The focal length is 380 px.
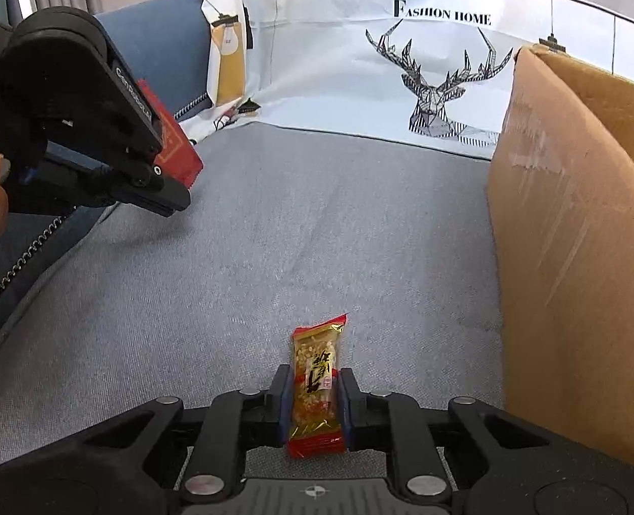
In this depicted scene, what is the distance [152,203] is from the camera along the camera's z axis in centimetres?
19.6

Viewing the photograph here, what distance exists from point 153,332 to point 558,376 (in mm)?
199

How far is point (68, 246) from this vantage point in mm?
247

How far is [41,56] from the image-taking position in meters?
0.088

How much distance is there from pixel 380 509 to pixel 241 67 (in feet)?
1.588

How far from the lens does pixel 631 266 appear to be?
0.078 m

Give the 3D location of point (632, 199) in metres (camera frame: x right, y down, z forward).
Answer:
(0.091, -0.019, 0.080)

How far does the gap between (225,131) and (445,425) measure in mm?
382

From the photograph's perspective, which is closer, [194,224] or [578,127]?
[578,127]

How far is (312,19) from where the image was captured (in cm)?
43.6

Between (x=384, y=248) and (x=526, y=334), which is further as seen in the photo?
(x=384, y=248)

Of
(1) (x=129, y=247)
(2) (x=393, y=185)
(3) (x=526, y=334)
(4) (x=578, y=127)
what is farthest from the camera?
(2) (x=393, y=185)

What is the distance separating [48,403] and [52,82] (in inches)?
6.39

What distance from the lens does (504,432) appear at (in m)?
0.073

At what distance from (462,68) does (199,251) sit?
1.269ft

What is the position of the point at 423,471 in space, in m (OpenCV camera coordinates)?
(0.019, 0.038, 0.058)

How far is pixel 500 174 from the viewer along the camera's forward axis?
26.0 centimetres

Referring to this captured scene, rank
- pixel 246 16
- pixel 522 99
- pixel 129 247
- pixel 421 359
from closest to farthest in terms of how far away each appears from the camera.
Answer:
pixel 421 359 < pixel 522 99 < pixel 129 247 < pixel 246 16

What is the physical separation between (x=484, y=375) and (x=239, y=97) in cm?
42.8

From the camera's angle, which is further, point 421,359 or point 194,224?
point 194,224

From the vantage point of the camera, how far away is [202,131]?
15.50 inches

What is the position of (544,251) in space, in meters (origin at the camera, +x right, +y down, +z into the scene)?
(0.104, -0.004, 0.150)

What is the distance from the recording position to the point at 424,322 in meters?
0.199
